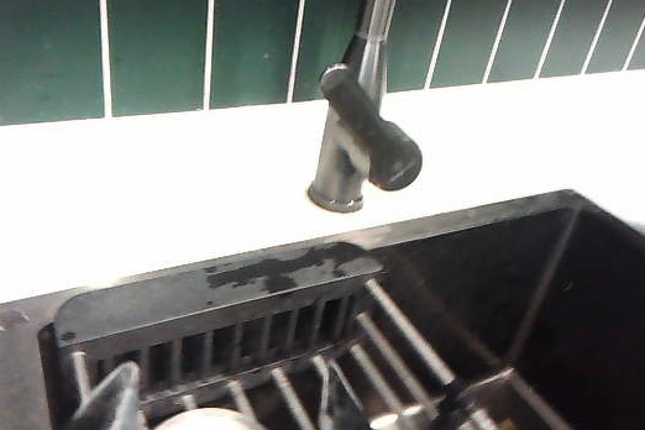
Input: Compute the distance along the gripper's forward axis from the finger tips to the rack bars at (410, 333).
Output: 7.5 inches forward.
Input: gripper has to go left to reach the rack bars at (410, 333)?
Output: No.
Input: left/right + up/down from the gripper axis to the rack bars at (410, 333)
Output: 3.4 inches right; 7.2 inches down.
